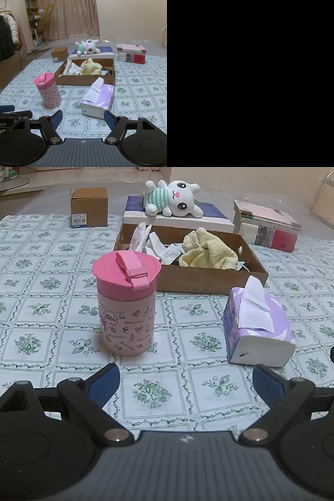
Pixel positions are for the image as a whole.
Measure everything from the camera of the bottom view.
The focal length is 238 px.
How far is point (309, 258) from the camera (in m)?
0.788
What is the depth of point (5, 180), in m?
1.148
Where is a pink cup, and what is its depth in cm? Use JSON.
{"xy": [126, 304], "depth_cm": 29.3}
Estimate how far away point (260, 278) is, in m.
0.499
